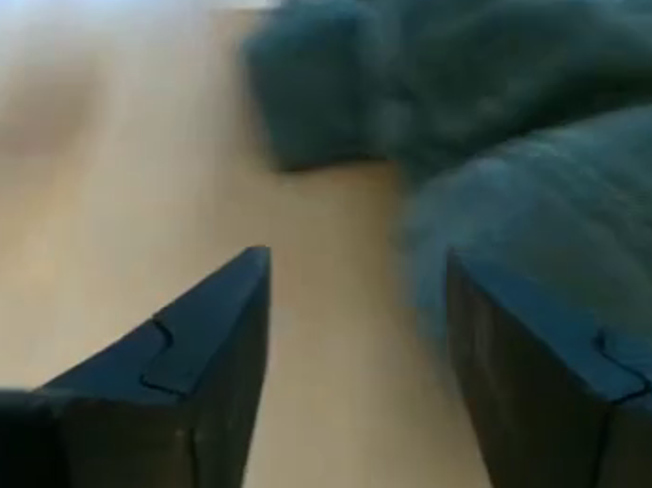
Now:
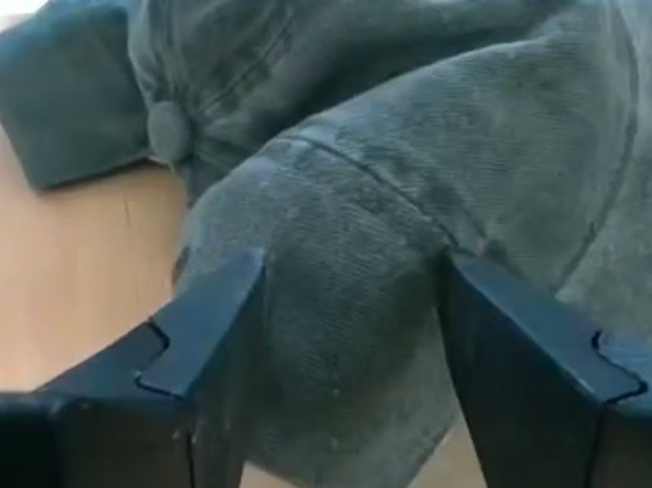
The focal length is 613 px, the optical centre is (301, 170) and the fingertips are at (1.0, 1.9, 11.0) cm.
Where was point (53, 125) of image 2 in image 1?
[298, 116]
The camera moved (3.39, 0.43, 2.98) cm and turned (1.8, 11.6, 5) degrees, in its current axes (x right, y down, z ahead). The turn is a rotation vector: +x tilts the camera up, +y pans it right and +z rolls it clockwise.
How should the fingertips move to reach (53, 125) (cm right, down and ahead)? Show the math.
Match in image 1: (298, 116)
Lens distortion: small
Without the rotation = (298, 116) rotated by (-1.8, -11.6, -5) degrees = (168, 140)
Disparity in x = 168 - 53 = 115 px
Pixels from centre = 168 - 301 = -133 px
Depth = (focal length * move right - pixels from centre * move ahead) / disparity = (613 * 3.39 - (-133) * 2.98) / 115 = (2078.07 - (-396.34)) / 115 = 2474.41 / 115 = 21.5 cm
Right of the camera = (x - centre x) * depth / focal length = (53 - 301) * 21.5 / 613 = -8.7 cm
Down from the camera = (y - centre y) * depth / focal length = (125 - 170) * 21.5 / 613 = -1.6 cm
From the fingertips = (right, down, depth) - fingertips = (-8.7, -1.6, 21.5) - (1.0, 1.9, 11.0) = (-9.7, -3.5, 10.5) cm
Between the fingers? no
